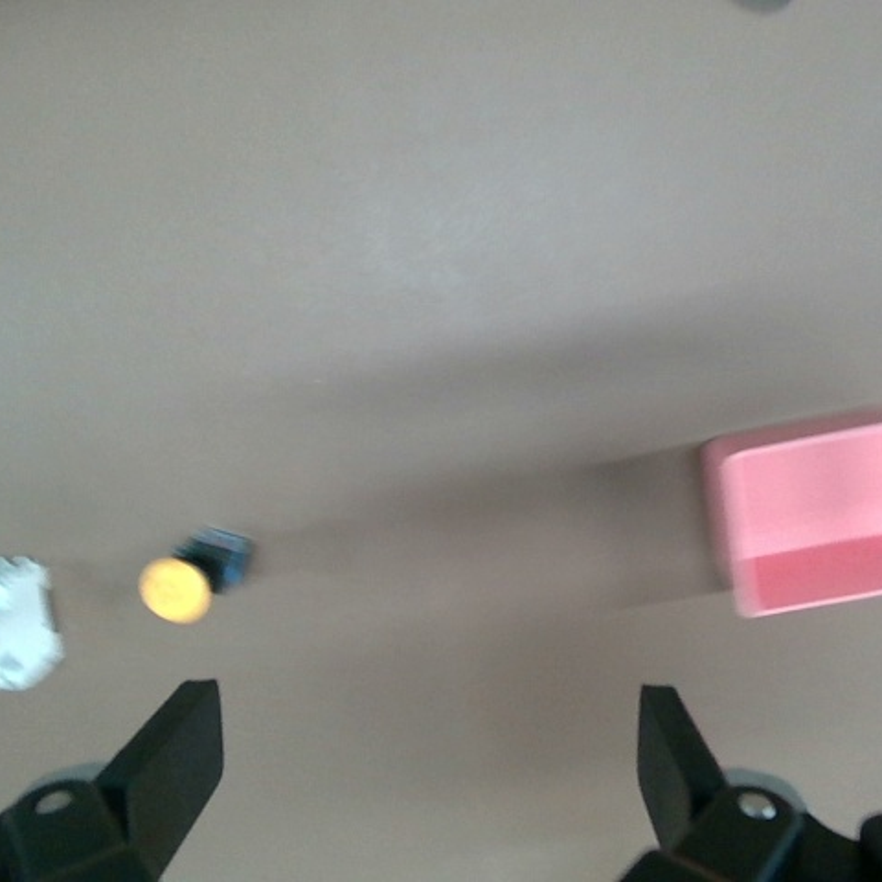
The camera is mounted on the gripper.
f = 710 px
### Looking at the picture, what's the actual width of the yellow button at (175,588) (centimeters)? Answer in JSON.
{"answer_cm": 4.3}

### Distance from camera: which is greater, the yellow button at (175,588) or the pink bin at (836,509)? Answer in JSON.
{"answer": "pink bin"}

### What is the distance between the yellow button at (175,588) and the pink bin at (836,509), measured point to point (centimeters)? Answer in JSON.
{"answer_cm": 44.9}

